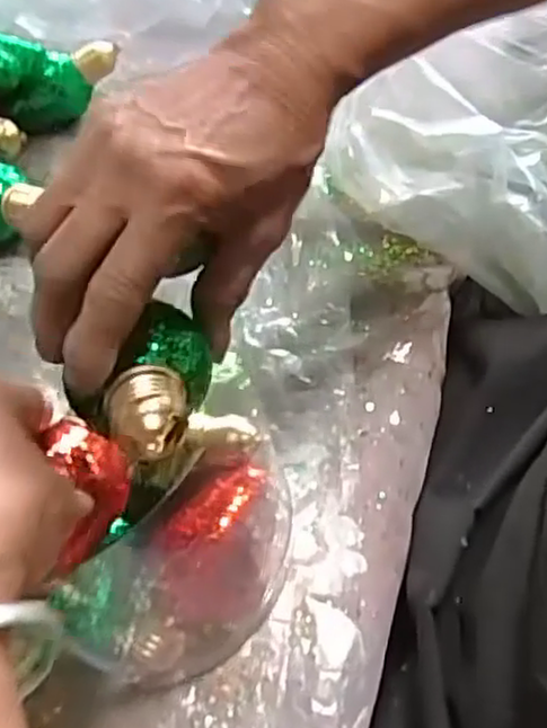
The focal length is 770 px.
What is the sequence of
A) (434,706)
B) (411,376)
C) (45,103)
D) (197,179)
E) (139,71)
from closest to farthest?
(197,179) → (434,706) → (411,376) → (45,103) → (139,71)

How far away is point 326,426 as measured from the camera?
430 millimetres

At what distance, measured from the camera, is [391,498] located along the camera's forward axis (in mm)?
407

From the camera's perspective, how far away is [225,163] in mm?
246

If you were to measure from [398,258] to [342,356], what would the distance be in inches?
3.21

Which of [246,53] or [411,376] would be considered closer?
[246,53]

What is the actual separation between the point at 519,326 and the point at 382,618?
171 mm

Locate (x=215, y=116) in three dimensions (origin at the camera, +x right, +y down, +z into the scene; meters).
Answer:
(-0.019, -0.083, 0.251)

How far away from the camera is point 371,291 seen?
0.466 metres

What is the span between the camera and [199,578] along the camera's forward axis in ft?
1.275

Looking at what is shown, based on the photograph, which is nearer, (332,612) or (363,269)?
(332,612)

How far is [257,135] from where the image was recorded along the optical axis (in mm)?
256

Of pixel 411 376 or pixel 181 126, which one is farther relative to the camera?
pixel 411 376

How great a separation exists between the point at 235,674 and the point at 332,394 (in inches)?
5.74

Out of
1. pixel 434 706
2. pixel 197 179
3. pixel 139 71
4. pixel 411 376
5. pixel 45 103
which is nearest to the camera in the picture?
pixel 197 179

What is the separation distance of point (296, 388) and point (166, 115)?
0.216 m

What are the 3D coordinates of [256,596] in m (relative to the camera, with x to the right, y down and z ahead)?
(-0.006, 0.109, 0.388)

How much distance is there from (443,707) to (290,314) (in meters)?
0.229

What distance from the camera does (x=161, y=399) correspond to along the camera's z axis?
25.7 centimetres

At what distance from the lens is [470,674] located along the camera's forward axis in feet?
0.994

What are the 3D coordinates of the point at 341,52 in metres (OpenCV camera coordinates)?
(0.024, -0.111, 0.260)

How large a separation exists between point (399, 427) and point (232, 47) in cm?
23.4

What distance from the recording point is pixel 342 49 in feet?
0.851
